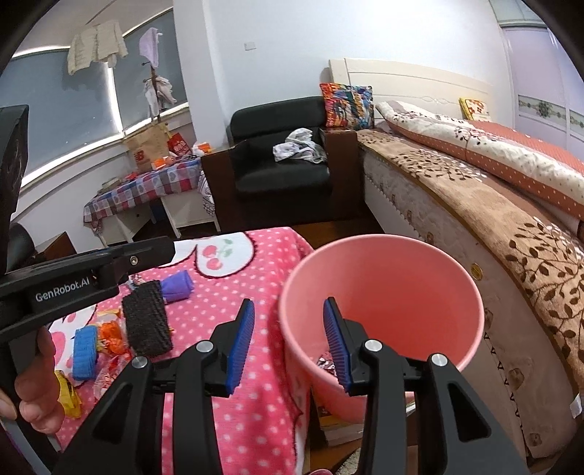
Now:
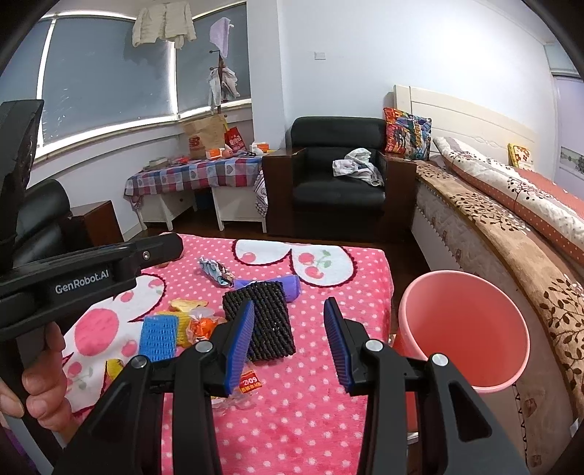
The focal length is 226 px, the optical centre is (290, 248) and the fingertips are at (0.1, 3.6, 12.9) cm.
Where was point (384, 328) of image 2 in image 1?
[269, 315]
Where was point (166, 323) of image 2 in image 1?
[89, 334]
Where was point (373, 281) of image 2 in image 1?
[270, 263]
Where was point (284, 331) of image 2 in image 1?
[160, 328]
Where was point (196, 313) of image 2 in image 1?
[101, 319]
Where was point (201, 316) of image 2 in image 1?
[103, 322]
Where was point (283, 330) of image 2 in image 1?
[159, 327]
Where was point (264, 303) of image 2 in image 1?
[144, 302]
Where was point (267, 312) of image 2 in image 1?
[146, 311]
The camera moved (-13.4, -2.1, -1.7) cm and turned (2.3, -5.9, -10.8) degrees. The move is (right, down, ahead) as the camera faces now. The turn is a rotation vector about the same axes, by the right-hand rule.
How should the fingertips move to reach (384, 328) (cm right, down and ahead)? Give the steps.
In image 1: (269, 315)
Lens distortion: too large to triangulate
Depth ~ 26.3 cm
Right of the camera ~ 12.2 cm
Down from the camera ~ 10.4 cm
Offset = (right, down, depth) - fingertips = (12.2, 10.4, 26.3) - (0.1, 3.6, 12.9) = (12.1, 6.8, 13.4) cm
Between the fingers? no
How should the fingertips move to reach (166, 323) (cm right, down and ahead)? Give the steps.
In image 1: (89, 334)
Lens distortion: too large to triangulate
Depth ~ 26.2 cm
Right of the camera ~ -16.9 cm
Down from the camera ~ 10.3 cm
Offset = (right, down, depth) - fingertips = (-16.9, 10.3, 26.2) - (0.1, 3.6, 12.9) = (-17.0, 6.7, 13.3) cm
Between the fingers? no
